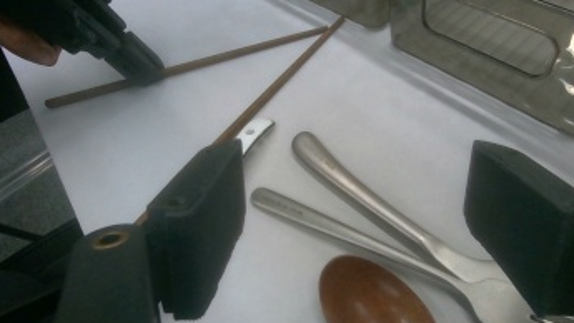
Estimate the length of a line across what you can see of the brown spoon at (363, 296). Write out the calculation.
True size ~ 4.4 cm
Edge pixels: (320, 296), (416, 296)
Size in pixels = 416 - 320 = 96 px
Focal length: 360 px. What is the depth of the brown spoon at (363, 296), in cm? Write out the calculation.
Distance = focal length * true size / size in pixels = 360 * 4.4 / 96 = 16.5 cm
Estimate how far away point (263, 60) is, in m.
0.302
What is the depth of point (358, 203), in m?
0.211
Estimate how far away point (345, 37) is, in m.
0.301
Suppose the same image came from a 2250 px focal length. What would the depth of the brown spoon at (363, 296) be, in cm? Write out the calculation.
Distance = focal length * true size / size in pixels = 2250 * 4.4 / 96 = 103.1 cm
